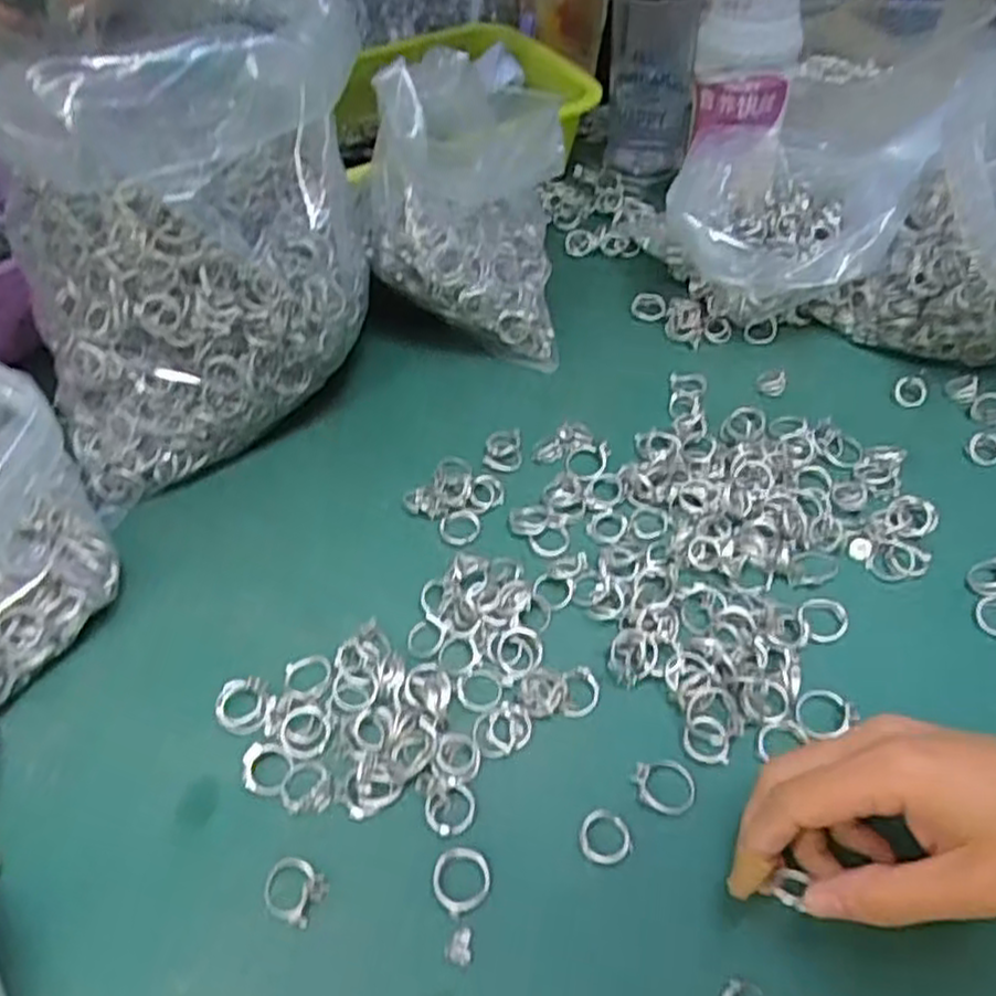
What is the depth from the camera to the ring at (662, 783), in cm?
34.8
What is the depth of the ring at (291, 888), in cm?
32.8
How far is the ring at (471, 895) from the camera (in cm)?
32.7
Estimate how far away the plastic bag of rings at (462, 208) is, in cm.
53.6
